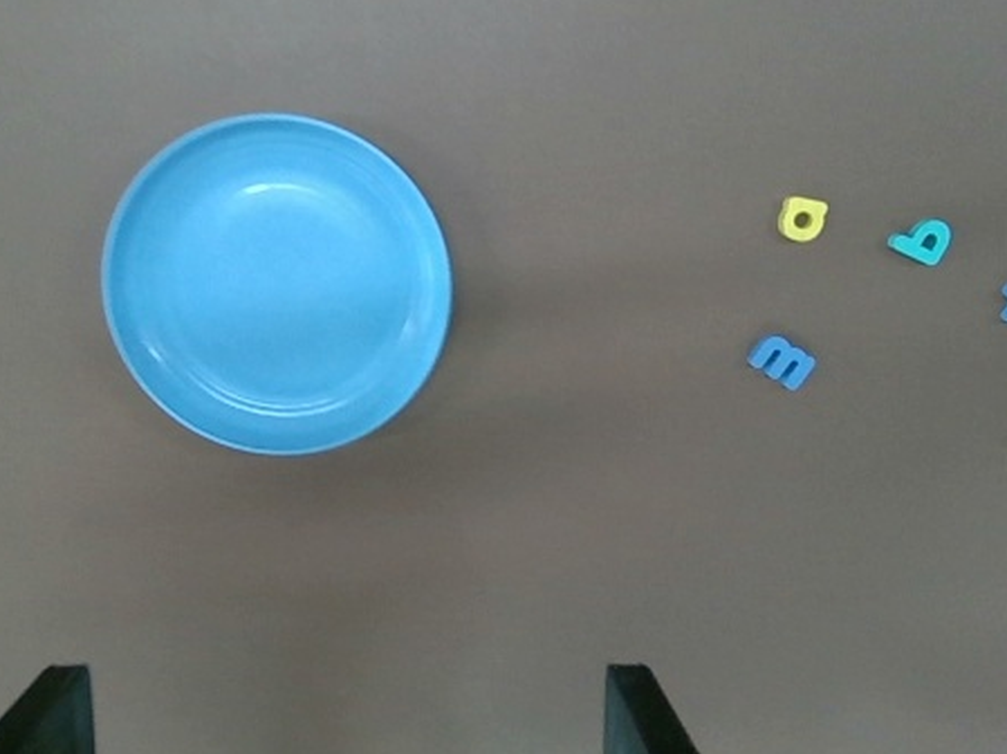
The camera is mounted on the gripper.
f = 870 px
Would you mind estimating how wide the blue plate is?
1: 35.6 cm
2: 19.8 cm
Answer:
2
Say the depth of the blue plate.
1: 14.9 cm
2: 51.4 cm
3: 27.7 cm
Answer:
2
